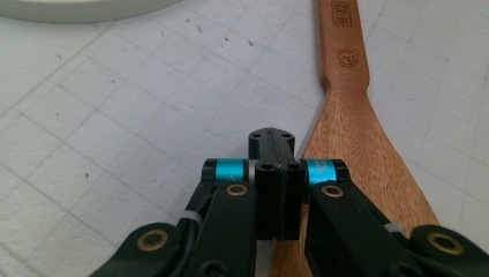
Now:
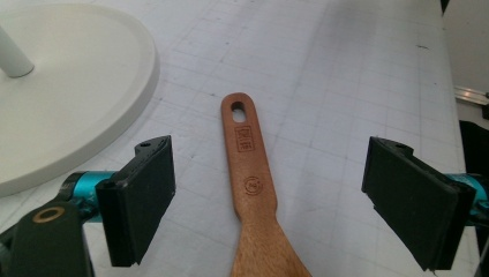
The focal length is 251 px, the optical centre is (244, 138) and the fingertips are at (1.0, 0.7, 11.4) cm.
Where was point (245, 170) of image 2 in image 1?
[339, 43]
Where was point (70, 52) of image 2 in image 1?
out of view
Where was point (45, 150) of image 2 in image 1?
out of view
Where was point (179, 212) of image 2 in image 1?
[270, 74]
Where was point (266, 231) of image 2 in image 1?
[356, 102]
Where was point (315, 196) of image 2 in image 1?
[412, 88]
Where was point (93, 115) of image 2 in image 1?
out of view
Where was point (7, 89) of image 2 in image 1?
out of view
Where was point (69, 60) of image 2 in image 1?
out of view
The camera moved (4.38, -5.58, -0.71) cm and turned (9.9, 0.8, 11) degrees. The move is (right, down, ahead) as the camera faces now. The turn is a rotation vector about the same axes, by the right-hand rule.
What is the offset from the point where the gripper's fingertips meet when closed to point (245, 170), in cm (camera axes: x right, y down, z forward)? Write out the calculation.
Match in image 1: (339, 43)
Lens distortion: small
With the camera's turn undone = (339, 43) rotated by (-9.9, -0.8, -11) degrees = (315, 75)
Shift in y = 75 - 170 = -95 px
Pixels from centre = 75 - 138 = -63 px
Depth = (focal length × move down - pixels from centre × move ahead) / shift = (251 × (-5.58) - (-63) × (-0.71)) / (-95) = (-1400.58 - 44.73) / (-95) = -1445.31 / (-95) = 15.2 cm
Right of the camera = (x - centre x) × depth / focal length = (245 - 244) × 15.2 / 251 = 0.1 cm
Down from the camera = (y - centre y) × depth / focal length = (170 - 138) × 15.2 / 251 = 1.9 cm
From the fingertips = (right, down, depth) - fingertips = (0.1, 1.9, 15.2) - (1.0, 0.7, 11.4) = (-0.9, 1.2, 3.8) cm
Between the fingers? no
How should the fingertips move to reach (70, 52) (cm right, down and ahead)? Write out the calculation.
Match in image 1: out of view, so can't triangulate
Depth ≈ 21.0 cm
Right of the camera ≈ -14.7 cm
Down from the camera ≈ -7.3 cm
From the fingertips = (right, down, depth) - fingertips = (-14.7, -7.3, 21.0) - (1.0, 0.7, 11.4) = (-15.7, -8.0, 9.6) cm
Between the fingers? no
